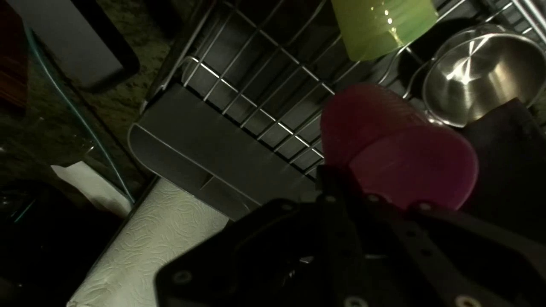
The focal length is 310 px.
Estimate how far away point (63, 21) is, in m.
0.189
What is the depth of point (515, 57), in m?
0.259
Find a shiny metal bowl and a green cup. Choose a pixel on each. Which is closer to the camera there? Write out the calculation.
Shiny metal bowl: pixel (481, 81), depth ≈ 29.0 cm
Green cup: pixel (384, 30), depth ≈ 23.9 cm
Compare the depths: 23.9 < 29.0
Closer: green cup
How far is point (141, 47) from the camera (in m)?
0.448
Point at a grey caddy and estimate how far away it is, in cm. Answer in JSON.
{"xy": [222, 145], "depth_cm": 39.3}
